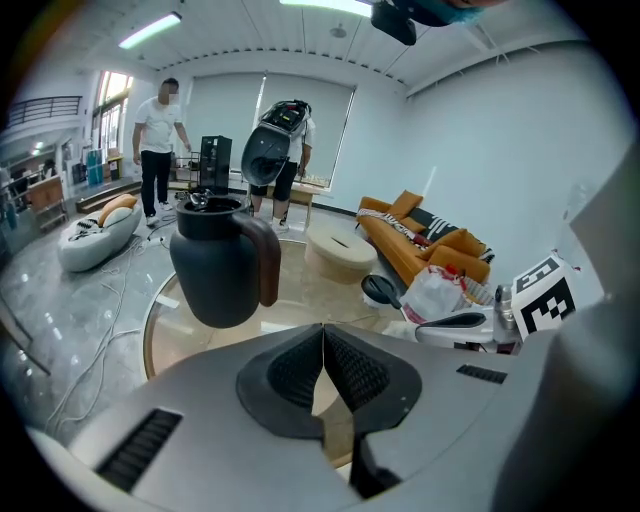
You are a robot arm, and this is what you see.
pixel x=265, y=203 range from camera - 255cm
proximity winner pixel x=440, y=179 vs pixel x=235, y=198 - pixel x=235, y=198
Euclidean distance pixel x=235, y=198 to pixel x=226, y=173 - 313cm
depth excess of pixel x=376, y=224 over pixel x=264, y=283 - 148cm
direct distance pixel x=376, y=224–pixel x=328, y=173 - 191cm
